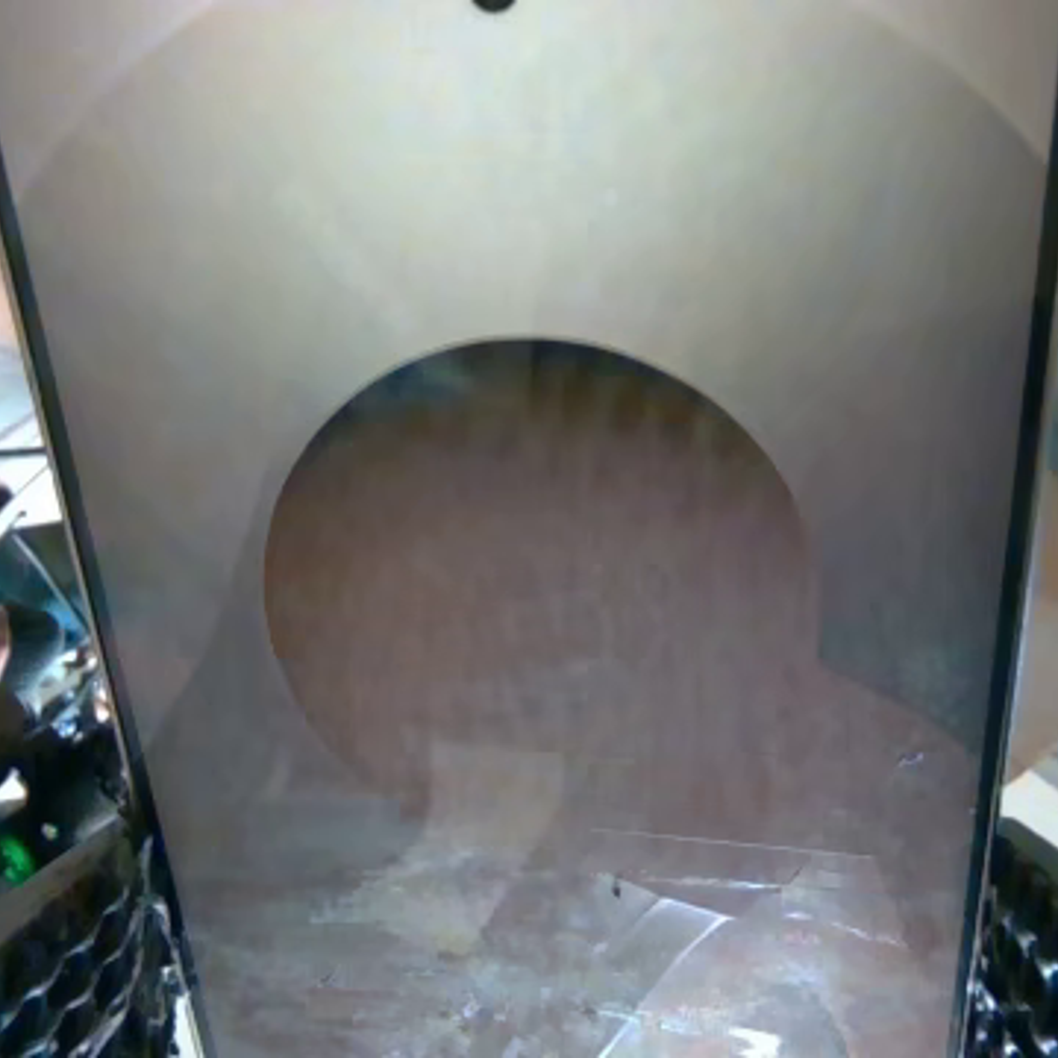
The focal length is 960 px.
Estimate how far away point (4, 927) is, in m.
0.076
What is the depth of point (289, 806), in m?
0.095
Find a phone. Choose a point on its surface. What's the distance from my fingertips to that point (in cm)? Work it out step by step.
Where the fingertips would meet: pixel (586, 868), depth ≈ 9.5 cm
Phone: pixel (539, 292), depth ≈ 8.0 cm
Forward = object depth - fingertip depth = 8.0 - 9.5 = -1.5 cm
Right of the fingertips ≈ -0.4 cm
Down from the fingertips ≈ -5.4 cm
Straight-line distance = sqrt(forward^2 + right^2 + down^2) = sqrt((-1.5)^2 + (-0.4)^2 + (-5.4)^2) = 5.6 cm
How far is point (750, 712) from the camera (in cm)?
9.1
